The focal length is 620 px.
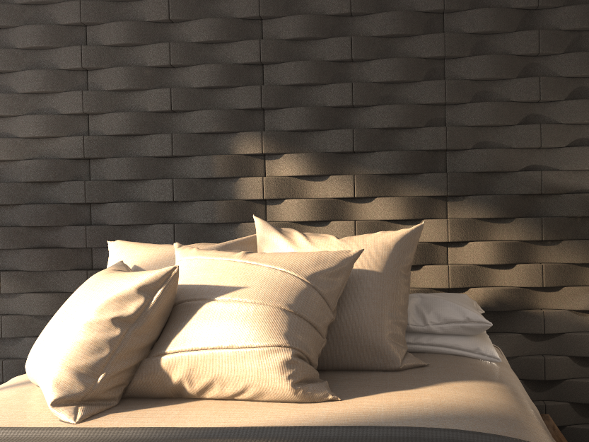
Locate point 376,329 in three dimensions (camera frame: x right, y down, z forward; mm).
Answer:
(259, 343, 1955)

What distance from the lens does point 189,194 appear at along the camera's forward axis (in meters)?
2.82

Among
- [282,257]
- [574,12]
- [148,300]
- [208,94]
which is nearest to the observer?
[148,300]

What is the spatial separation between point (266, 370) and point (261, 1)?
1734mm

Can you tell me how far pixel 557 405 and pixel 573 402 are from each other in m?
0.07

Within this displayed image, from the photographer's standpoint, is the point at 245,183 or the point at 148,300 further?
the point at 245,183

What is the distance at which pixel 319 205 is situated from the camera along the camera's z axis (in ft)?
8.89

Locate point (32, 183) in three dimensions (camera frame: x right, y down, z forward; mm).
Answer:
(-1165, -168, 2977)

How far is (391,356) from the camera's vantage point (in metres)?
1.94

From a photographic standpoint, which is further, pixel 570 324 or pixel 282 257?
pixel 570 324

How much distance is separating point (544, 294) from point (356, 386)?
120 centimetres

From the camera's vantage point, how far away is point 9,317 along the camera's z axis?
2976 millimetres

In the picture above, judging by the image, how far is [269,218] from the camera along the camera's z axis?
2.79 meters

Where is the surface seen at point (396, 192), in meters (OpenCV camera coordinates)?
(0.44, -0.12, 2.68)

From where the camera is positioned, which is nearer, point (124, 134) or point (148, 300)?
point (148, 300)

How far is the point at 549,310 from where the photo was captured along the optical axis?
100.0 inches

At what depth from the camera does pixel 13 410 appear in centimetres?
176

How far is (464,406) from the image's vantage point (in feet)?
5.23

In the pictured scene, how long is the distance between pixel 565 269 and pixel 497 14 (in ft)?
3.68

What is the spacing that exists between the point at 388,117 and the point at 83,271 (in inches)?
59.7

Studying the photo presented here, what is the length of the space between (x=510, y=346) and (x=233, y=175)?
55.4 inches

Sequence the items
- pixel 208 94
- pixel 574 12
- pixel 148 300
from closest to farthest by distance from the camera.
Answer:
pixel 148 300
pixel 574 12
pixel 208 94

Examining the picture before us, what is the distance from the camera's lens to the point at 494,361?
2.12 m
